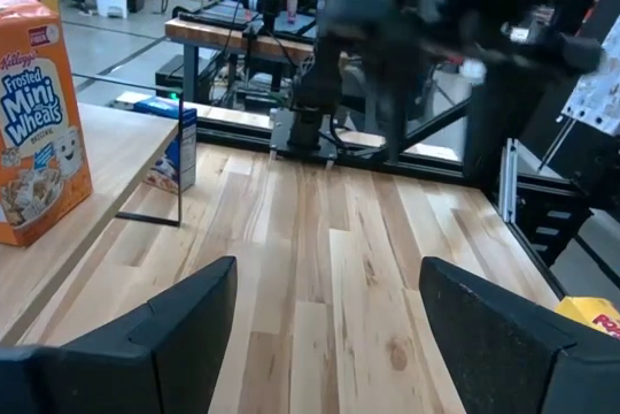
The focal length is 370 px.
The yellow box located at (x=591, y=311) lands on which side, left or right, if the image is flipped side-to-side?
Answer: left
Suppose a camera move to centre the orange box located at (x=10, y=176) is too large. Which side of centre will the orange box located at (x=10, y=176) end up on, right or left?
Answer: right
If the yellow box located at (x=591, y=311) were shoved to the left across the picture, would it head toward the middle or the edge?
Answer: the middle
